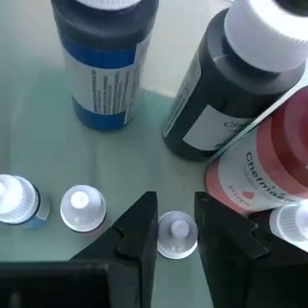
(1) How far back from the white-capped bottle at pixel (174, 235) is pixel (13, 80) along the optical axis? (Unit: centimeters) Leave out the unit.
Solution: 6.2
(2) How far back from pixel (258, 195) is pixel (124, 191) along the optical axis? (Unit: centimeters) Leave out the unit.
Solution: 3.5
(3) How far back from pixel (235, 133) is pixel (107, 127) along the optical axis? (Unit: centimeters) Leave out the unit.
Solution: 3.0
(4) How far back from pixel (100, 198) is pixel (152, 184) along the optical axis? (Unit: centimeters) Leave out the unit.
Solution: 4.6
